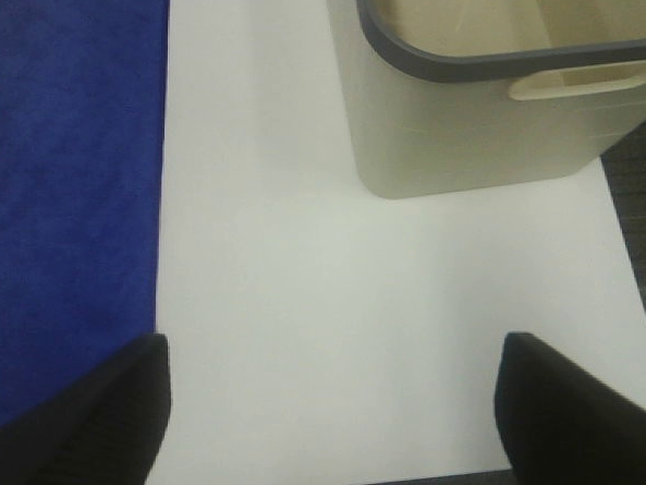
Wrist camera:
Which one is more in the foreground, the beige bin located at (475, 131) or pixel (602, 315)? The beige bin located at (475, 131).
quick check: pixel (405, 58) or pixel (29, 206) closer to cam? Pixel (405, 58).
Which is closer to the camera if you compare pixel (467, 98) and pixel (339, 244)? Pixel (467, 98).
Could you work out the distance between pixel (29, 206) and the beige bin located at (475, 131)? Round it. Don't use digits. Thirty-six centimetres.
